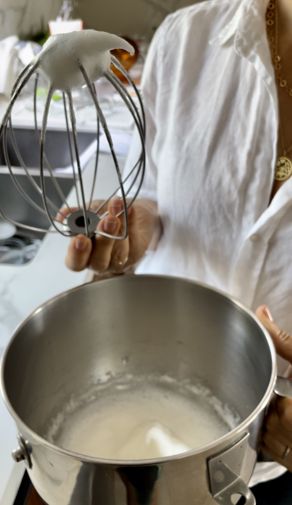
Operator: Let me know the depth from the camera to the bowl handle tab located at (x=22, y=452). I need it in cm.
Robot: ~47.4 centimetres
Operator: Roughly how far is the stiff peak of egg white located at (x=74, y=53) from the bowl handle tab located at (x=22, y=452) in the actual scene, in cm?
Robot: ~29.3 centimetres
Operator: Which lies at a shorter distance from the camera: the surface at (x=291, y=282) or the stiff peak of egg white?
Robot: The stiff peak of egg white
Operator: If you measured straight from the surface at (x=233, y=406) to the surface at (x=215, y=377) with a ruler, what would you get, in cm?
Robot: ~3.8 centimetres
